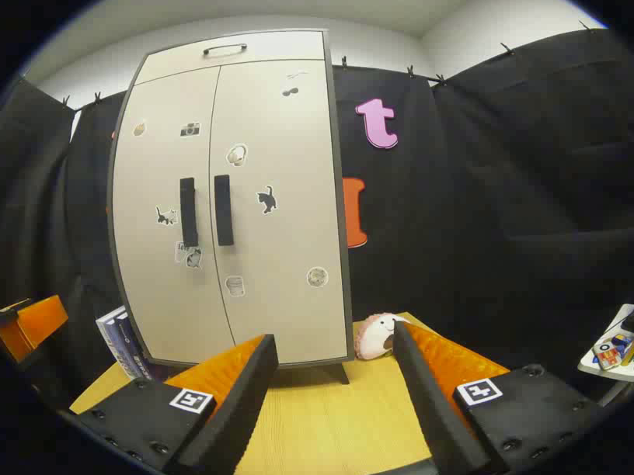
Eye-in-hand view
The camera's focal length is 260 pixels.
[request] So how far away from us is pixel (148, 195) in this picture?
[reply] 47.2 cm.
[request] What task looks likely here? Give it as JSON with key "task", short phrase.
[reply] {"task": "probably opening the cabinet"}
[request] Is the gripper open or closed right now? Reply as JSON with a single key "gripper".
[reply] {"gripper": "open"}
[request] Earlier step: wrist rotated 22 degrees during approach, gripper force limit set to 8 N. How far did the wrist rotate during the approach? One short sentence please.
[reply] The wrist rotated 22 degrees during the approach.
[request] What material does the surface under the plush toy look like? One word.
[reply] Wood
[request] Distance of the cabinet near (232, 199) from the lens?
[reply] 47.8 cm.
